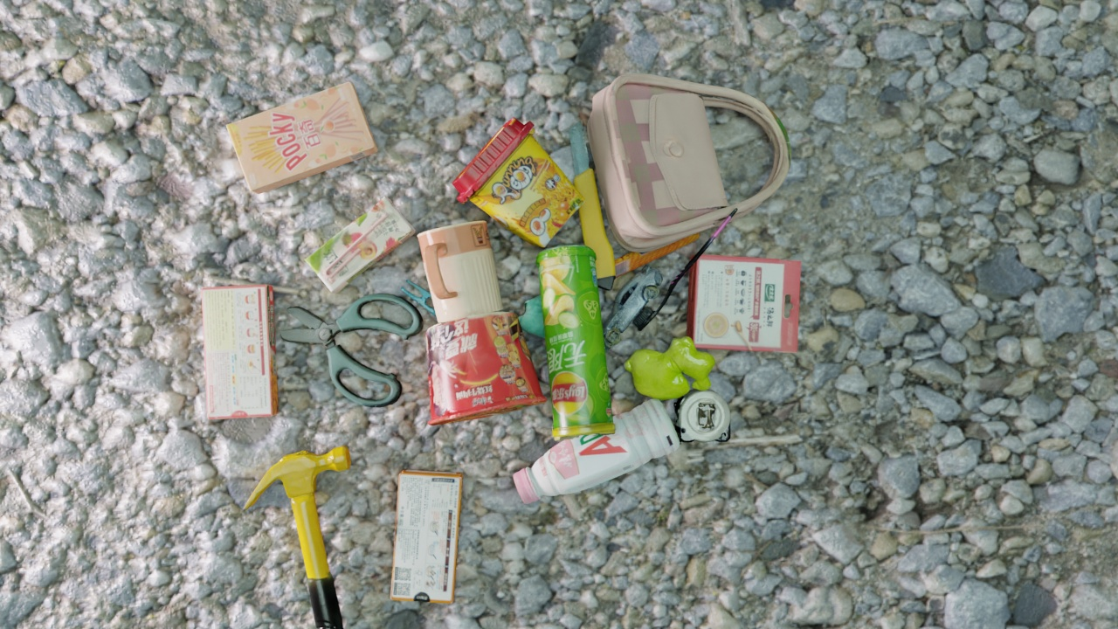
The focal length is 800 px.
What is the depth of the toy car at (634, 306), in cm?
95.9
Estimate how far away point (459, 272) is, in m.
0.88
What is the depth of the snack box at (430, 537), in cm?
96.0
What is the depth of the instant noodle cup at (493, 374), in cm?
91.5
